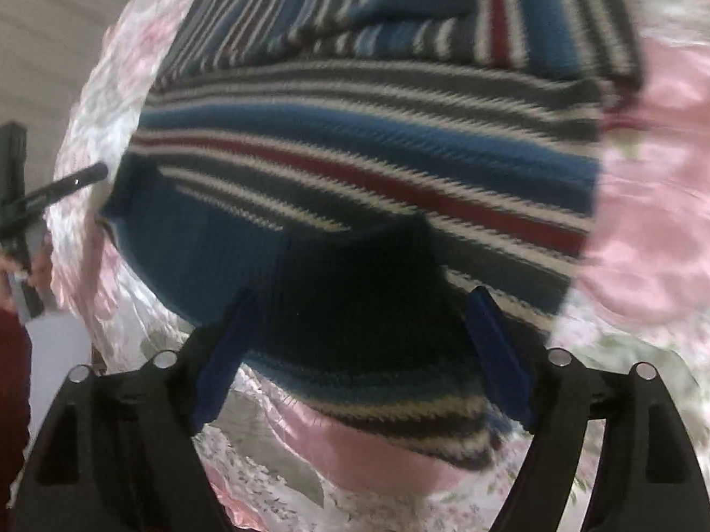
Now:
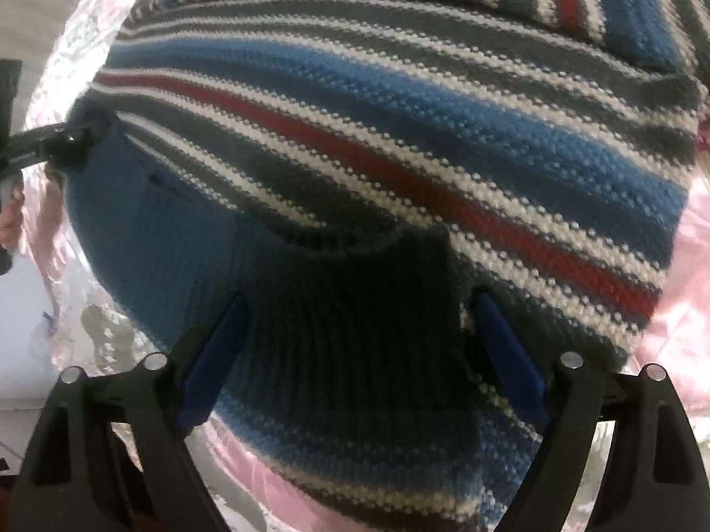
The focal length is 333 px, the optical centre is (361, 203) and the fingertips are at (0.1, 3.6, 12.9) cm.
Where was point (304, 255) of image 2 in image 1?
[333, 248]
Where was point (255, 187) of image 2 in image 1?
[296, 212]
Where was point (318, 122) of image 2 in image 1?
[336, 159]
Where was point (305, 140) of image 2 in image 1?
[330, 174]
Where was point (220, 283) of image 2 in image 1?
[275, 287]
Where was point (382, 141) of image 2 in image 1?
[383, 167]
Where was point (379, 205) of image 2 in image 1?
[385, 210]
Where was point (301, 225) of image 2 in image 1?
[333, 231]
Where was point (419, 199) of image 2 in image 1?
[410, 200]
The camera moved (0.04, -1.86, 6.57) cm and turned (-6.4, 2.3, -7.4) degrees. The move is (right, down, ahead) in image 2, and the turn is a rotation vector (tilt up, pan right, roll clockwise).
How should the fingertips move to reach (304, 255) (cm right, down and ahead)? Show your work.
In image 1: (333, 248)
Lens distortion: small
Without the rotation = (333, 248) rotated by (6.4, -2.3, 7.4) degrees = (317, 206)
Disparity in y = 206 - 255 = -49 px
Pixels from centre = 206 - 203 = 3 px
Depth = (focal length × move down - pixels from centre × move ahead) / disparity = (333 × (-1.86) - 3 × 6.57) / (-49) = (-619.38 - 19.71) / (-49) = -639.09 / (-49) = 13.0 cm
Right of the camera = (x - centre x) × depth / focal length = (304 - 361) × 13.0 / 333 = -2.2 cm
Down from the camera = (y - centre y) × depth / focal length = (255 - 203) × 13.0 / 333 = 2.0 cm
Offset = (right, down, depth) - fingertips = (-2.2, 2.0, 13.0) - (0.1, 3.6, 12.9) = (-2.3, -1.6, 0.1) cm
Between the fingers? maybe
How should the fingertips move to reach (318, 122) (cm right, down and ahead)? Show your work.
In image 1: (336, 159)
Lens distortion: too large to triangulate
Depth by eye ≈ 15.8 cm
Right of the camera ≈ -2.1 cm
Down from the camera ≈ -4.0 cm
Offset = (right, down, depth) - fingertips = (-2.1, -4.0, 15.8) - (0.1, 3.6, 12.9) = (-2.2, -7.6, 2.9) cm
Between the fingers? no
